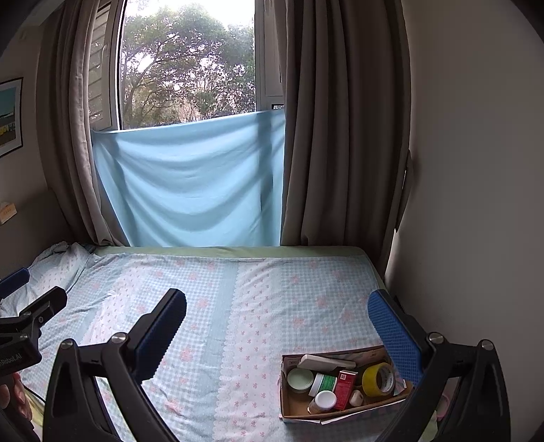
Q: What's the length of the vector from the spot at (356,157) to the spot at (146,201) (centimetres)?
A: Estimated: 120.1cm.
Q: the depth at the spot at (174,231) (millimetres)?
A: Around 1275mm.
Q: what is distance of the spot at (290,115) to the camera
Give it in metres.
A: I'd say 0.798m.
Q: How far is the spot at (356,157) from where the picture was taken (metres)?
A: Depth: 0.865m.
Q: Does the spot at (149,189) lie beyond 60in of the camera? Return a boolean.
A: False
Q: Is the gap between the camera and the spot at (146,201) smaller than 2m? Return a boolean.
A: True
